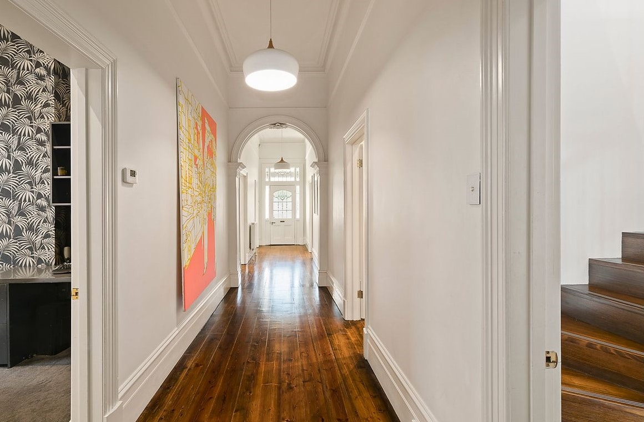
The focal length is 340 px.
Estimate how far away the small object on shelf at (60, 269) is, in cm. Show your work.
Opposite edges: (51, 271), (71, 269)
True size ≈ 15.6 cm
Size in the image = √((71 − 51)² + (271 − 269)²) = 20 px
Distance = focal length × true size ÷ size in the image = 340 × 15.6 ÷ 20 = 265.2 cm
